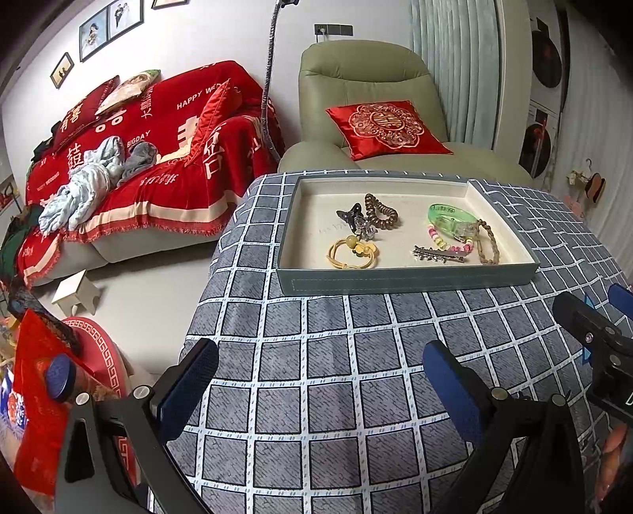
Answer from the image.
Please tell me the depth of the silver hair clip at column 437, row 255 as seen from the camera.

25.0 centimetres

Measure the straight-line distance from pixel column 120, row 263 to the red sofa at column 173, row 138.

84.0 centimetres

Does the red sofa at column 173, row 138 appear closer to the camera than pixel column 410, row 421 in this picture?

No

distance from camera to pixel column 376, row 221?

29.1 centimetres

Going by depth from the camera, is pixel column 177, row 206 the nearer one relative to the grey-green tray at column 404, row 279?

No

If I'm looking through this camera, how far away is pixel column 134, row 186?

81.1 centimetres

